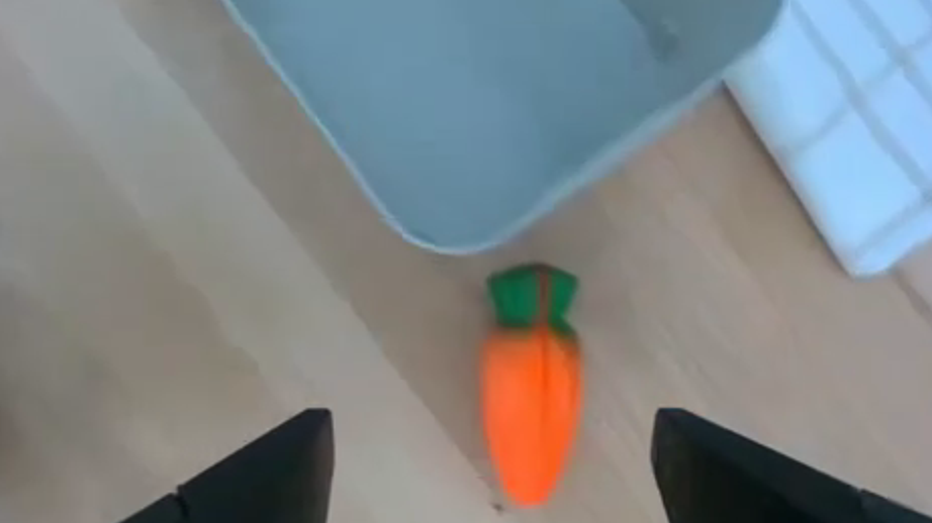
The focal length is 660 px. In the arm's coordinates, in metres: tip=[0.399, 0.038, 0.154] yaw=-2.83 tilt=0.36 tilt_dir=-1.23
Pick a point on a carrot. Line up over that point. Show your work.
Carrot: pixel (530, 366)
Going straight down, the gripper lands at: (472, 382)
Error right in the image ≈ 0.019 m
Error up in the image ≈ 0.007 m
Image right, in the arm's axes = (cos(yaw), sin(yaw)) = (cos(-2.83), sin(-2.83)) = (-0.952, -0.307)
Image up, in the arm's axes = (-sin(yaw), cos(yaw)) = (0.307, -0.952)
Move = error right × image right + error up × image up = 0.019 × (-0.952, -0.307) + 0.007 × (0.307, -0.952) = (-0.016, -0.012) m
Goal = tip + move = (0.399, 0.038) + (-0.016, -0.012) = (0.383, 0.026) m
Distance to move = √((-0.016)² + (-0.012)²) = 0.02000 m
Already lined up (within 0.02 m)? 0.02000 ≥ 0.02, so no
